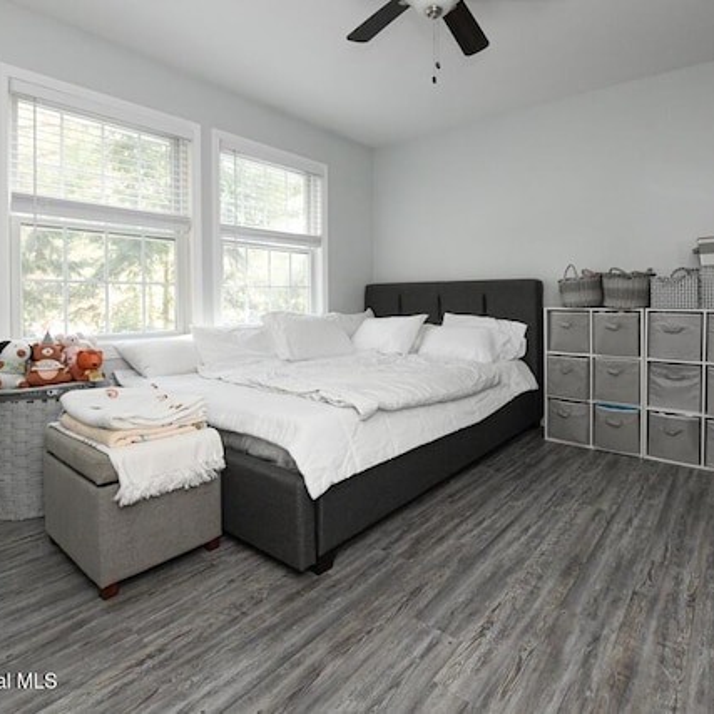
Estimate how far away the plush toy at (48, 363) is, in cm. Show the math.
Endpoints: (43, 339), (43, 386)
True size: about 23.6 cm
Apparent size = 386 - 339 = 47 px
Focal length: about 490 px
Depth = focal length * true size / apparent size = 490 * 23.6 / 47 = 246.0 cm
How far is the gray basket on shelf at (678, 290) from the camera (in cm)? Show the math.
Endpoints: (650, 288), (699, 288)
True size: about 31.1 cm
Apparent size = 699 - 650 = 49 px
Depth = focal length * true size / apparent size = 490 * 31.1 / 49 = 311.0 cm
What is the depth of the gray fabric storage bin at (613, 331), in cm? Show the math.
Endpoints: (592, 333), (640, 333)
True size: about 32.0 cm
Apparent size = 640 - 592 = 48 px
Depth = focal length * true size / apparent size = 490 * 32.0 / 48 = 326.7 cm
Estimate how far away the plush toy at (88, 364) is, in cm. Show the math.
Endpoints: (69, 364), (103, 364)
True size: about 17.8 cm
Apparent size = 103 - 69 = 34 px
Depth = focal length * true size / apparent size = 490 * 17.8 / 34 = 256.5 cm
